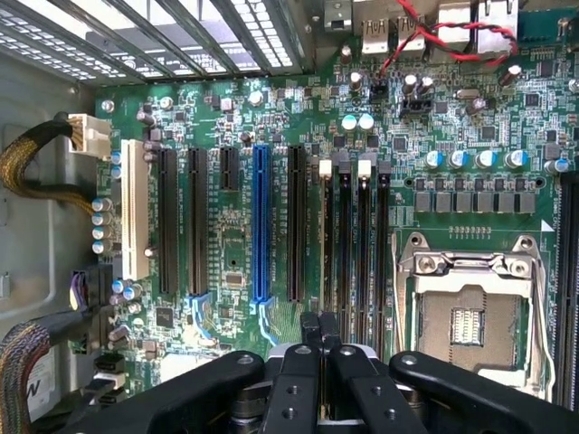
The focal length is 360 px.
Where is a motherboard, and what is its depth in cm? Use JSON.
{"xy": [389, 201], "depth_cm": 20.0}
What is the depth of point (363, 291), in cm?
20.3
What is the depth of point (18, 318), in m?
0.191
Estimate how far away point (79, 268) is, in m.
0.228
